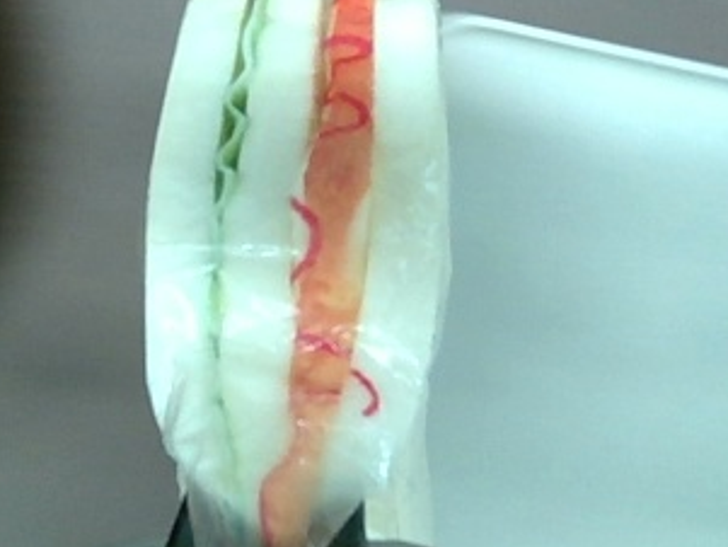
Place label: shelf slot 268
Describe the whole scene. A sandwich in clear wrap stands on edge in the middle of the view, with pale bread layers, a wavy green layer and an orange filling with pinkish-red curls. Dark gripper tips show at the bottom. A pale, smooth tray-like object is on the right, and the background is a blurry grey.
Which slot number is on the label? Slot 268
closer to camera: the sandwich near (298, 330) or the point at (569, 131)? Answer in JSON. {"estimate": "sandwich near (298, 330)"}
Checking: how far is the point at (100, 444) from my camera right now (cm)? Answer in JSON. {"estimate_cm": 36.4}
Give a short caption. A sandwich in clear wrap is seen up close beside a pale, smooth tray-like object.
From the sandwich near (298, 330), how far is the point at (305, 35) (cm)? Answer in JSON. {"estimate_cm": 5.0}
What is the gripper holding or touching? The gripper appears to be holding a sandwich in clear wrap.
